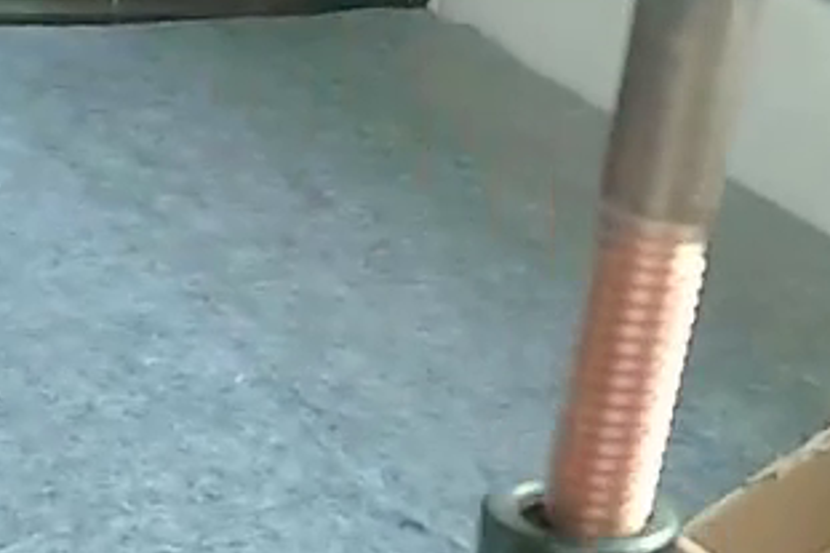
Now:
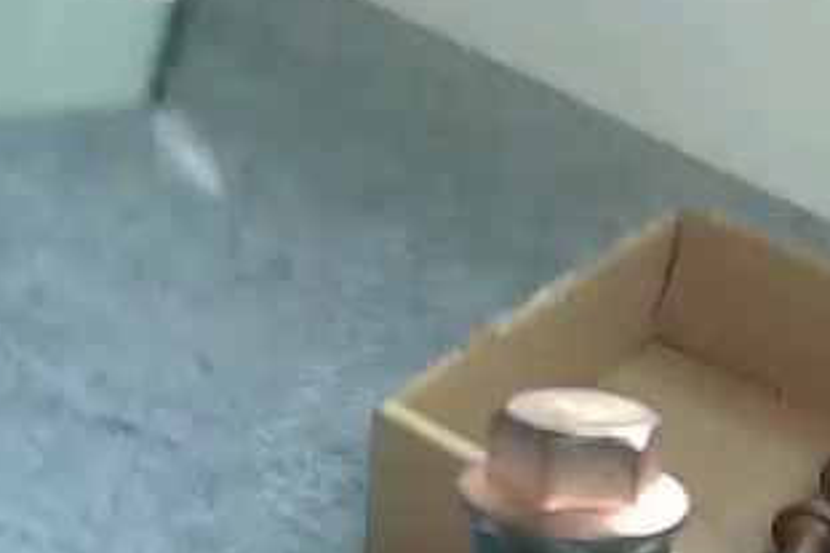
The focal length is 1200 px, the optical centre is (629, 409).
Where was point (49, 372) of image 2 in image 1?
[352, 465]
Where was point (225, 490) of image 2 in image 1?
out of view
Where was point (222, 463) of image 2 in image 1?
out of view
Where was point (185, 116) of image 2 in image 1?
[479, 233]
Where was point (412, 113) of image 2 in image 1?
hidden
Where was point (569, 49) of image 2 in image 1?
out of view
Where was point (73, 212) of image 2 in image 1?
[379, 316]
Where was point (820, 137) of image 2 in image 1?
out of view
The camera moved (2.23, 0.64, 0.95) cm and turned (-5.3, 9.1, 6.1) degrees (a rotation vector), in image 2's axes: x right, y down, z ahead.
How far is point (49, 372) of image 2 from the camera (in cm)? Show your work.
Same point in image 1: (352, 465)
Lens distortion: small
With the camera's turn undone = (352, 465) rotated by (5.3, -9.1, -6.1) degrees = (145, 395)
Shift in x = 145 − 49 = 96 px
Pixels from centre = 145 − 629 = -484 px
Depth = (focal length × move right − pixels from centre × move ahead) / shift = (1200 × 2.23 − (-484) × 0.95) / 96 = (2676 − (-459.8)) / 96 = 3135.8 / 96 = 32.7 cm
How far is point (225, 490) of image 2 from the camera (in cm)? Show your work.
Same point in image 1: out of view, so can't triangulate
Estimated depth ≈ 31.1 cm
